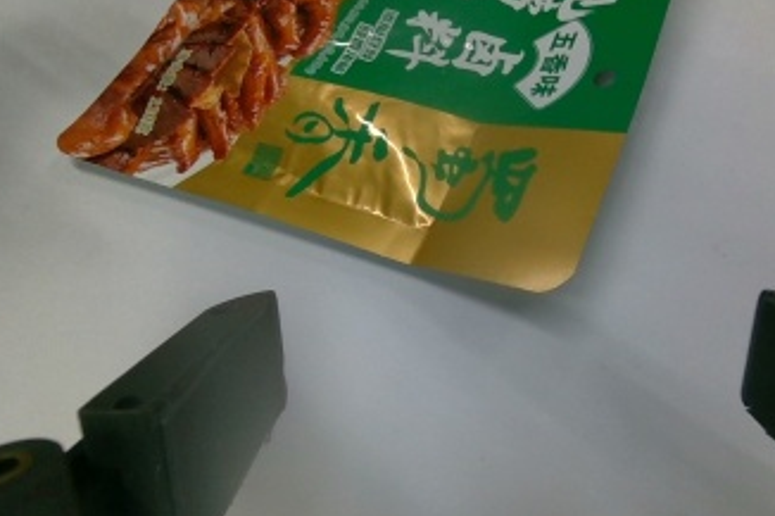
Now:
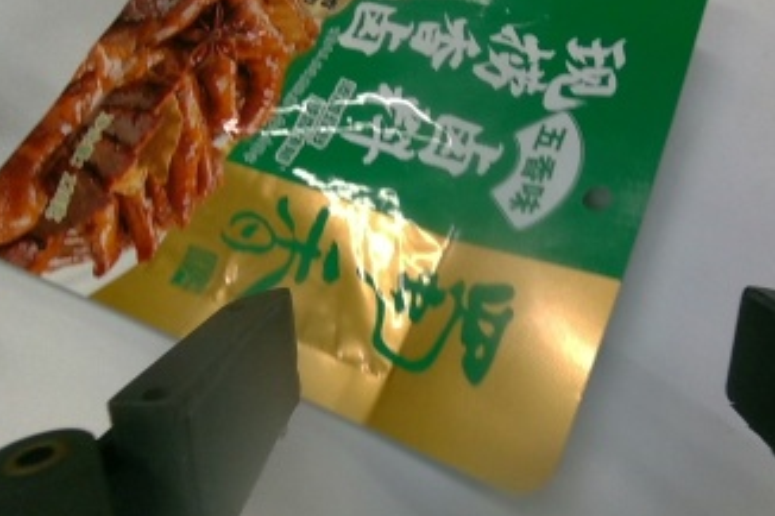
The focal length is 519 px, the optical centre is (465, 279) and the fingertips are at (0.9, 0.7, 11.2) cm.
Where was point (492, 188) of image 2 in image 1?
[515, 82]
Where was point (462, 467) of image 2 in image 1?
[495, 281]
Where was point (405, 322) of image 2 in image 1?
[444, 186]
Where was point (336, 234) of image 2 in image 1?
[384, 123]
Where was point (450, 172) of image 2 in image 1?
[480, 73]
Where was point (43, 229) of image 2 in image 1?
[134, 142]
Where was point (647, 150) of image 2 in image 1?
[646, 40]
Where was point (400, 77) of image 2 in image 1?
[435, 5]
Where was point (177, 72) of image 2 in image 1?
[245, 14]
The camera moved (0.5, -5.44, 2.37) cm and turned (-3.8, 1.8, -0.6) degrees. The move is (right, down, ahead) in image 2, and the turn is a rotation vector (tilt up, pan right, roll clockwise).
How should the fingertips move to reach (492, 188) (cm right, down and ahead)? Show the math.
Same point in image 1: (515, 82)
Lens distortion: small
Corrected for the turn = (515, 82) rotated by (3.8, -1.8, 0.6) degrees = (502, 43)
Shift in y = 43 - 188 = -145 px
Pixels from centre = 43 - 279 = -236 px
Depth = (focal length × move down - pixels from centre × move ahead) / shift = (519 × (-5.44) - (-236) × 2.37) / (-145) = (-2823.36 - (-559.32)) / (-145) = -2264.04 / (-145) = 15.6 cm
Right of the camera = (x - centre x) × depth / focal length = (492 - 465) × 15.6 / 519 = 0.8 cm
Down from the camera = (y - centre y) × depth / focal length = (188 - 279) × 15.6 / 519 = -2.7 cm
Offset = (right, down, depth) - fingertips = (0.8, -2.7, 15.6) - (0.9, 0.7, 11.2) = (-0.1, -3.4, 4.4) cm
Between the fingers? no
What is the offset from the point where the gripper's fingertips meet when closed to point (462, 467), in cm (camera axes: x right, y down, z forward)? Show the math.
Same point in image 1: (495, 281)
Lens distortion: small
Corrected for the turn = (495, 281) rotated by (3.8, -1.8, 0.6) degrees = (479, 247)
Shift in y = 247 - 467 = -220 px
Pixels from centre = 247 - 279 = -32 px
Depth = (focal length × move down - pixels from centre × move ahead) / shift = (519 × (-5.44) - (-32) × 2.37) / (-220) = (-2823.36 - (-75.84)) / (-220) = -2747.52 / (-220) = 12.5 cm
Right of the camera = (x - centre x) × depth / focal length = (462 - 465) × 12.5 / 519 = -0.1 cm
Down from the camera = (y - centre y) × depth / focal length = (467 - 279) × 12.5 / 519 = 4.5 cm
Offset = (right, down, depth) - fingertips = (-0.1, 4.5, 12.5) - (0.9, 0.7, 11.2) = (-1.0, 3.8, 1.3) cm
Between the fingers? no
